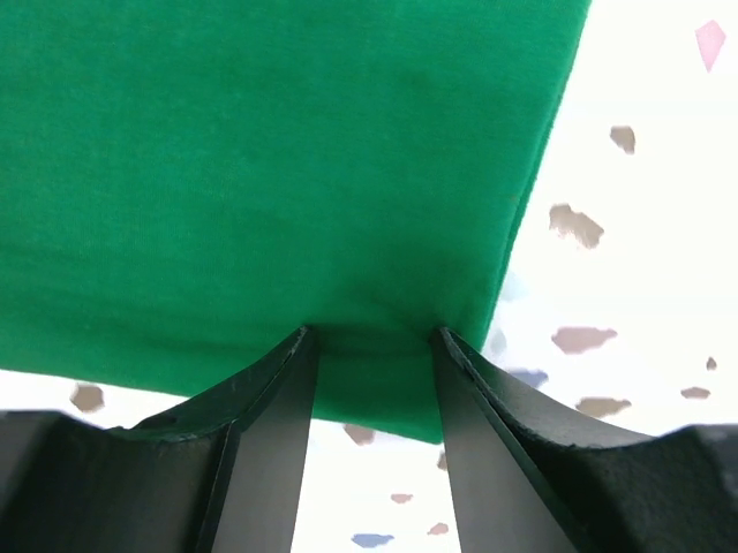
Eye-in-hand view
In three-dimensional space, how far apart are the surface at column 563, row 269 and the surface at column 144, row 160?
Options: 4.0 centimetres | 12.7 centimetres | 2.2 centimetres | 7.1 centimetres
12.7 centimetres
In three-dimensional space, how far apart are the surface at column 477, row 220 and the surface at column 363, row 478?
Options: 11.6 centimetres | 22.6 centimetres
11.6 centimetres
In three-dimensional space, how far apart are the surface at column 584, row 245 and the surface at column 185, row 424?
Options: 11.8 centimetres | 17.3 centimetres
11.8 centimetres
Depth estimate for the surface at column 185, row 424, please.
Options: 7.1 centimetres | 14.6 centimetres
7.1 centimetres
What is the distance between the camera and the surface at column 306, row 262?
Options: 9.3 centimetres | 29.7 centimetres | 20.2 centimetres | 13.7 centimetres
13.7 centimetres
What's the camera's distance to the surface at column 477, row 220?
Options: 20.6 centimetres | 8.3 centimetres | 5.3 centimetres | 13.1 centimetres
13.1 centimetres
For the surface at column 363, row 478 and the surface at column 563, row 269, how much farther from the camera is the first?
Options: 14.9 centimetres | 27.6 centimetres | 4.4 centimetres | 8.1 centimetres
4.4 centimetres
